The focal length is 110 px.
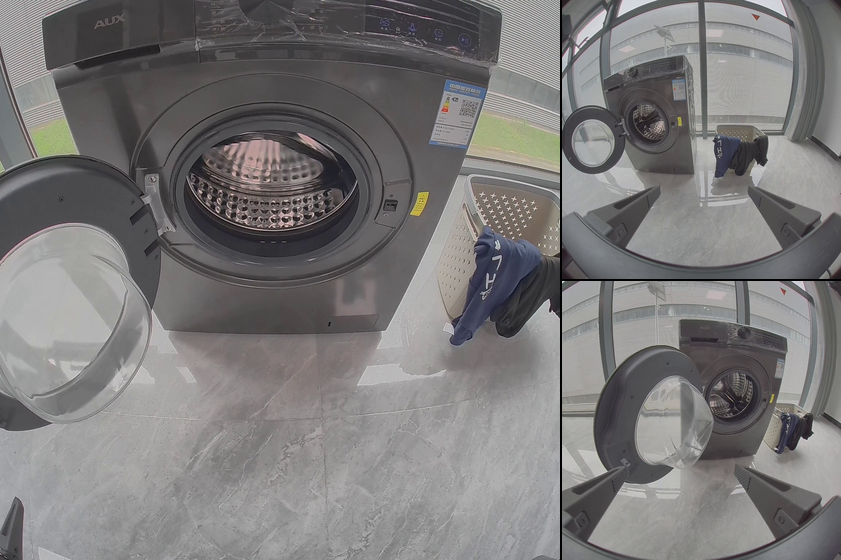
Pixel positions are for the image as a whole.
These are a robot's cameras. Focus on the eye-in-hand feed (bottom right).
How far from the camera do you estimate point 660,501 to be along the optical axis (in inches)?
20.32

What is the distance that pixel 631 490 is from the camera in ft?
1.72

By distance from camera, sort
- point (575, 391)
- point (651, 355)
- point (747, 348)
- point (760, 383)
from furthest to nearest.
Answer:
point (575, 391) > point (760, 383) > point (747, 348) > point (651, 355)

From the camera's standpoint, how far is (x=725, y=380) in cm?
59.5

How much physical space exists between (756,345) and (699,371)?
1.015 feet

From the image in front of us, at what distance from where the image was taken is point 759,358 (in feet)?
1.64

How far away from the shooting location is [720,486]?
0.65m

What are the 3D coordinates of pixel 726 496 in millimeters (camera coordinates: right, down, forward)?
(156, 435, 590)

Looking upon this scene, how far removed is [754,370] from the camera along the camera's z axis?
20.96 inches

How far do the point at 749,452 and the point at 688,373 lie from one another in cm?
76.0

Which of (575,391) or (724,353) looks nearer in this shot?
(724,353)

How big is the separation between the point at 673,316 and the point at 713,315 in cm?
42.1

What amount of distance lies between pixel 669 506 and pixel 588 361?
66.47 inches

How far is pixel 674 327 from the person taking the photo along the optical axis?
915mm

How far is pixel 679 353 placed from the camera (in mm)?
283

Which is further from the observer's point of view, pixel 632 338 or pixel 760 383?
pixel 632 338

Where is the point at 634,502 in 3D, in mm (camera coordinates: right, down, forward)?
(-338, 460, 468)
